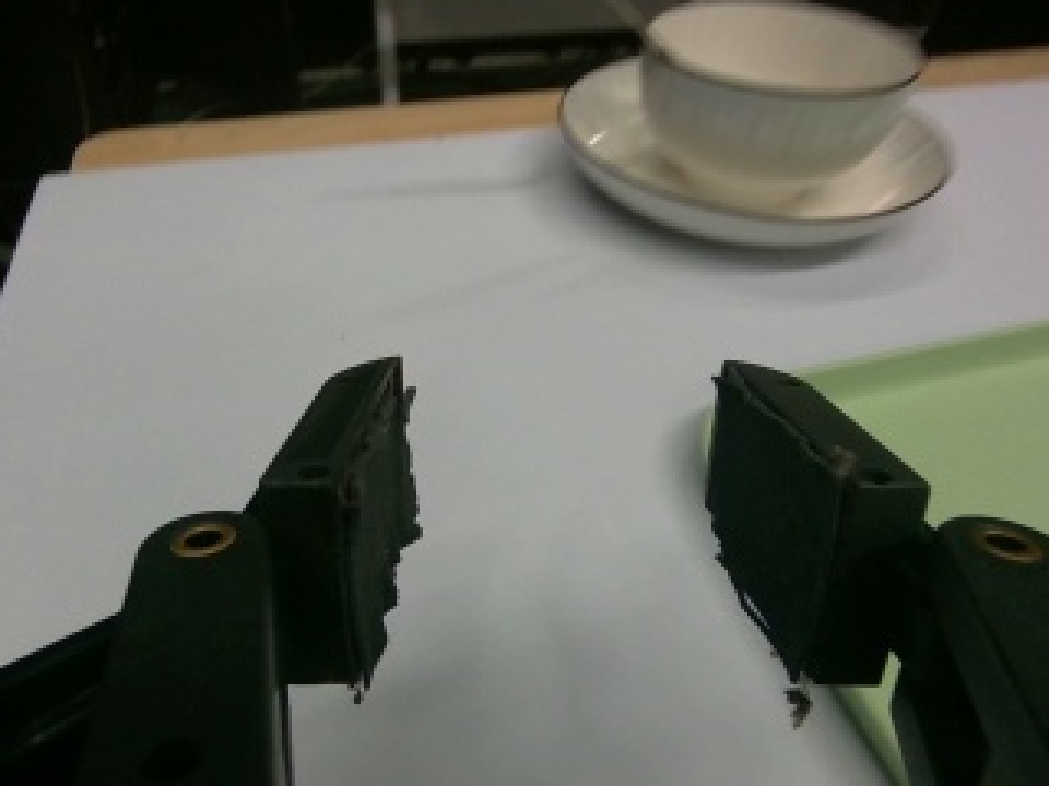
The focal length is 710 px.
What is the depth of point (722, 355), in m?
0.258
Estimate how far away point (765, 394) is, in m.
0.092
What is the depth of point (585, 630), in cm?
17.9
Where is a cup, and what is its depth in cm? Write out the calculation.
Pixel: (781, 122)
Edges: (645, 88), (900, 111)
Size in pixels = sqrt((900 - 645)^2 + (111 - 88)^2) = 256 px
True size: about 9.9 cm
Distance from the camera = focal length * true size / size in pixels = 710 * 9.9 / 256 = 27.5 cm
